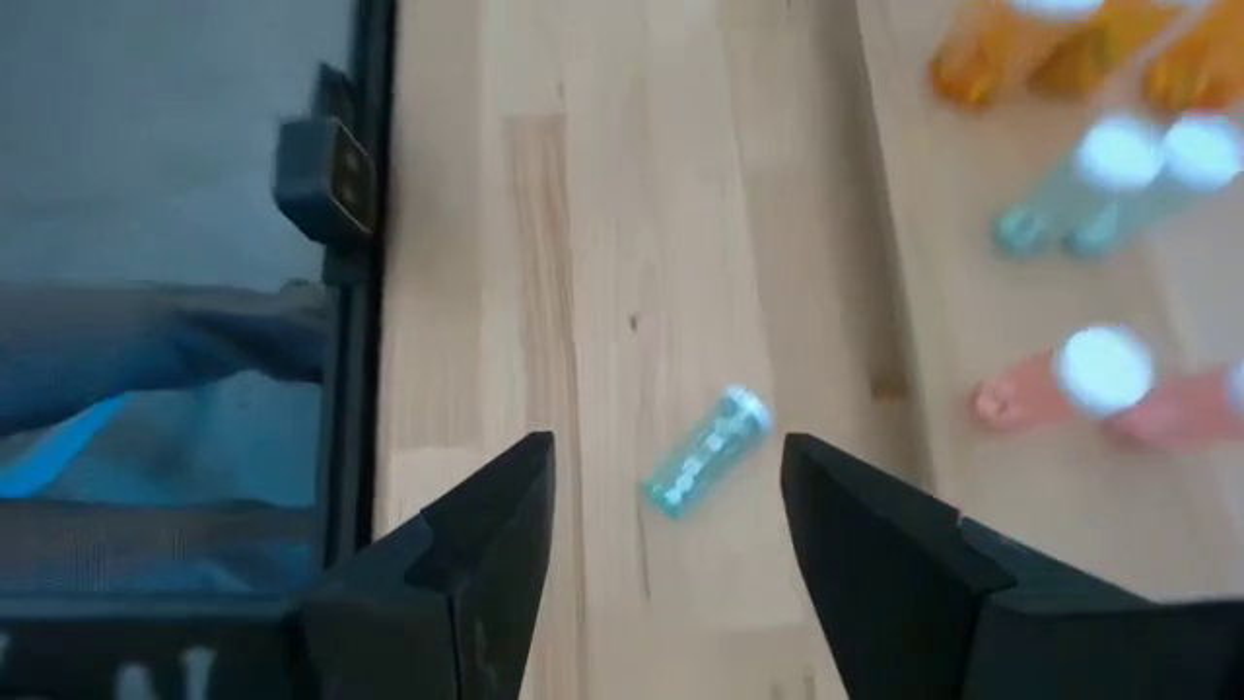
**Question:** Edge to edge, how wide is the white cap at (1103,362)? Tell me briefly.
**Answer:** Just about 3.0 cm.

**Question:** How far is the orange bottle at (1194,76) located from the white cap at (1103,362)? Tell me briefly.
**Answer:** Straight line: 18.2 cm.

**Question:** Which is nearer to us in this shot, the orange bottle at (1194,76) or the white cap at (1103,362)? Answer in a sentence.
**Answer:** That's the white cap.

